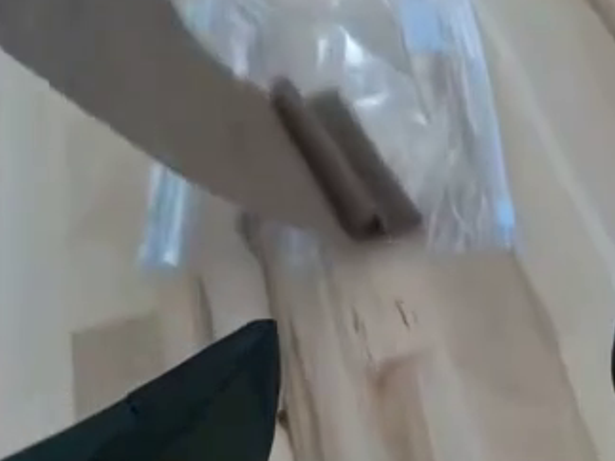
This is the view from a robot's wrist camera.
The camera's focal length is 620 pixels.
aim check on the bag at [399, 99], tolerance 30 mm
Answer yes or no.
yes
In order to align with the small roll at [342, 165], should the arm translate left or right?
left
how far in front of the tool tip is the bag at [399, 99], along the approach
27.8 cm
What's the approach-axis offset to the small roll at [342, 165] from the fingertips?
22.3 cm
